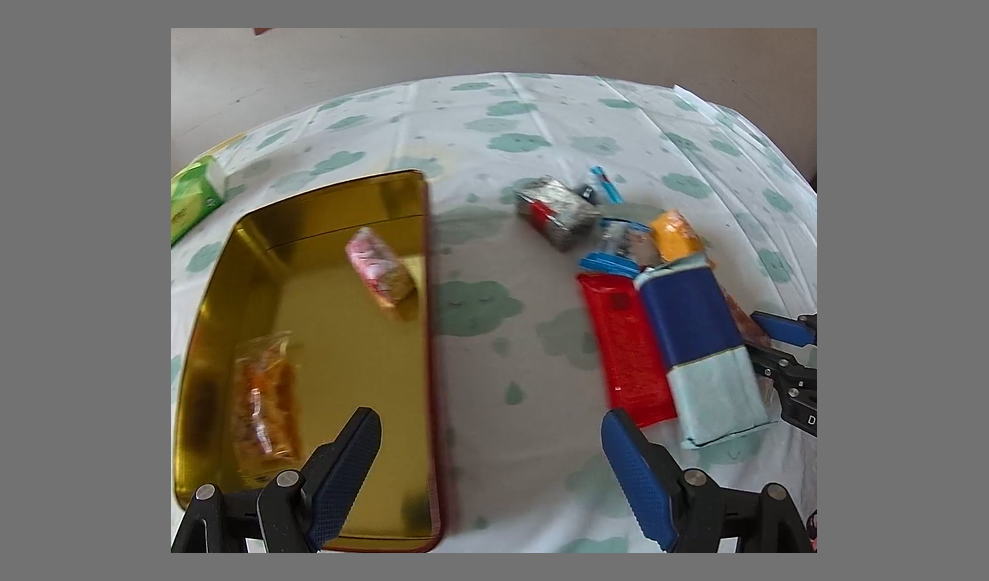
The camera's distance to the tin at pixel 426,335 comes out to 14.5 centimetres.
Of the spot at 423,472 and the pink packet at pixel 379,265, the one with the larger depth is the pink packet at pixel 379,265.
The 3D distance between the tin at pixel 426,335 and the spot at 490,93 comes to 43.0 centimetres.
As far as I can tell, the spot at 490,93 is 42.7 centimetres from the camera.
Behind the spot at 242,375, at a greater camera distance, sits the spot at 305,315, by 5.4 centimetres.
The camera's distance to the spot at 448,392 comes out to 18.1 centimetres.
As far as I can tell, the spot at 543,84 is 45.4 centimetres from the camera.
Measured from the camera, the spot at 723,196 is 29.7 centimetres away.
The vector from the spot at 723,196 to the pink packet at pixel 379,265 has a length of 36.7 centimetres.
